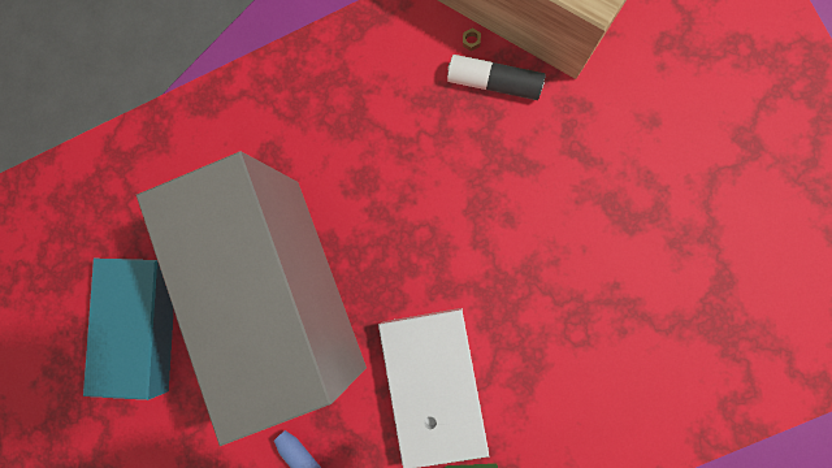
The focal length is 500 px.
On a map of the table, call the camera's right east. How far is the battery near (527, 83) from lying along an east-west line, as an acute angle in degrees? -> 14
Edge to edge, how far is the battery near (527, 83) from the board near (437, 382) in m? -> 0.12
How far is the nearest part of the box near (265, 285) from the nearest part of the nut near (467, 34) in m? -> 0.12
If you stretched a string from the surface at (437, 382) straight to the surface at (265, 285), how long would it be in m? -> 0.10
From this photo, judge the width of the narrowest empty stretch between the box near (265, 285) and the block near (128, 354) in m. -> 0.03
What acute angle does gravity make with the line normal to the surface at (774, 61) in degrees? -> 0
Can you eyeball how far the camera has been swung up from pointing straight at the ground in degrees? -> 7
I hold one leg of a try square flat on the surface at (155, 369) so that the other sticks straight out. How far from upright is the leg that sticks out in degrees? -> 88
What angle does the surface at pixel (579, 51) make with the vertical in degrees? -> 0
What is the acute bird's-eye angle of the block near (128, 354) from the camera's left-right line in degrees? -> 88
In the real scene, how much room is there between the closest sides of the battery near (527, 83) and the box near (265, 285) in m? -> 0.10
